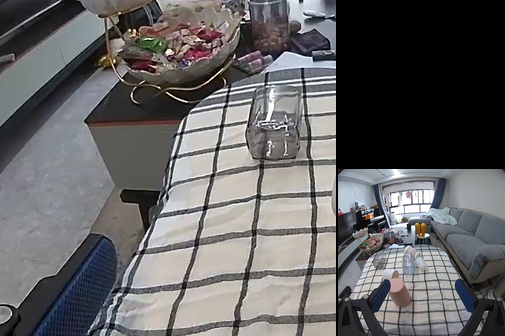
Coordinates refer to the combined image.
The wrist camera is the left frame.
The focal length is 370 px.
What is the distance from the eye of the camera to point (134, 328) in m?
0.323

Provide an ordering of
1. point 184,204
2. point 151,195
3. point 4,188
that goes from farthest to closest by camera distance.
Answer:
point 4,188
point 151,195
point 184,204

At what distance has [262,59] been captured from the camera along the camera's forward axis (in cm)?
83.2

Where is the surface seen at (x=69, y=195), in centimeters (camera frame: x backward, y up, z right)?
(-136.1, -10.4, -37.1)

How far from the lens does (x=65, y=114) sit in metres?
1.908

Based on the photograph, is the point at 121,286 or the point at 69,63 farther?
the point at 69,63

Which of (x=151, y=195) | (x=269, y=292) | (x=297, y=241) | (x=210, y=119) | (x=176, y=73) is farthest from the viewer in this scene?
(x=151, y=195)

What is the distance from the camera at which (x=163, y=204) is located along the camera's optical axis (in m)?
0.452

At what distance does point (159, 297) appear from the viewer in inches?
13.52

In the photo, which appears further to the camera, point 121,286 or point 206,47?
point 206,47

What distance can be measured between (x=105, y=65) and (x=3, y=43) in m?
0.671

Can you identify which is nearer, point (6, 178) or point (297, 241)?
point (297, 241)

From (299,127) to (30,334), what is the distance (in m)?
0.424

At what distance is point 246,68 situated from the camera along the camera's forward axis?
0.829 meters

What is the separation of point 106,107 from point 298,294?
0.688 meters

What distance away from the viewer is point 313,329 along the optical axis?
0.271 meters

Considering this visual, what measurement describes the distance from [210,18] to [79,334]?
889mm

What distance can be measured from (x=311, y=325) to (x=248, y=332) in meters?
0.053

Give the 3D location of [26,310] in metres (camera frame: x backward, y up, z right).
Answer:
(-0.080, -0.033, -0.035)

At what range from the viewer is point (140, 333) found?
318 mm

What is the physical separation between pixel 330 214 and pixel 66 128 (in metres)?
1.595

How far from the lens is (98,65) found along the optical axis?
2.313 m

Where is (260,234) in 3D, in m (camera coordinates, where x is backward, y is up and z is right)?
(-0.365, -0.068, 0.091)
